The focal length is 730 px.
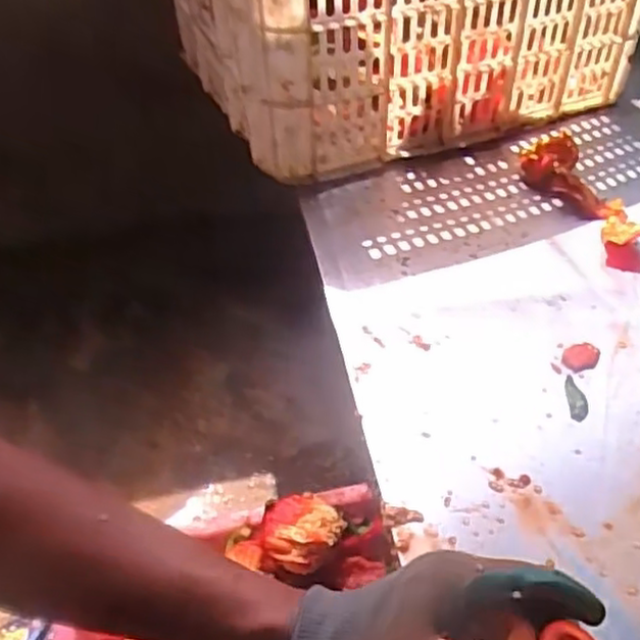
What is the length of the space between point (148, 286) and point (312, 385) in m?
0.361

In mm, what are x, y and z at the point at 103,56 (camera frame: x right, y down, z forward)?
(-314, -392, 1173)

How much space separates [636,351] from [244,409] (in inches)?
24.34

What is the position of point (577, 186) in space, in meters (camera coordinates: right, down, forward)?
(0.293, -0.153, 0.799)

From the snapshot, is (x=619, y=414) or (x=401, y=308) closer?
(x=619, y=414)

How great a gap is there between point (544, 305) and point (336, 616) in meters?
0.390

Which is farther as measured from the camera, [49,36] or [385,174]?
[49,36]

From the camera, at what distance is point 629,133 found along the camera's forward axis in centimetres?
88.6

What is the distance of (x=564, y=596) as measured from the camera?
1.301 ft

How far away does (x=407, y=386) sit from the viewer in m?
0.617

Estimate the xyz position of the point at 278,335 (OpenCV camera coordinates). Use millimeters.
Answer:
(-61, 25, 1170)

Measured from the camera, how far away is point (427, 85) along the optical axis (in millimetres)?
797

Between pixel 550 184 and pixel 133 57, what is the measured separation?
26.74 inches

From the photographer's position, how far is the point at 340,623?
0.401 m

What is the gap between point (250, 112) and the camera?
2.483ft

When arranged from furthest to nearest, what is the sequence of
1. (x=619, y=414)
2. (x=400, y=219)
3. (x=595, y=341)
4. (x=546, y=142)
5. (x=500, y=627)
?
(x=546, y=142) → (x=400, y=219) → (x=595, y=341) → (x=619, y=414) → (x=500, y=627)

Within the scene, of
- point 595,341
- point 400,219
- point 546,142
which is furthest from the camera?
point 546,142

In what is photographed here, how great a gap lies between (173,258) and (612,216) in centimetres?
79.6

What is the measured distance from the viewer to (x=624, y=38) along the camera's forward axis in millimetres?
860

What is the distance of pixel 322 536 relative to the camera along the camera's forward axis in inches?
24.62

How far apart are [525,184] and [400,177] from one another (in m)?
0.143

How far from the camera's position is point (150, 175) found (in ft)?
4.163

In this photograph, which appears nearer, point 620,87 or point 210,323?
point 620,87
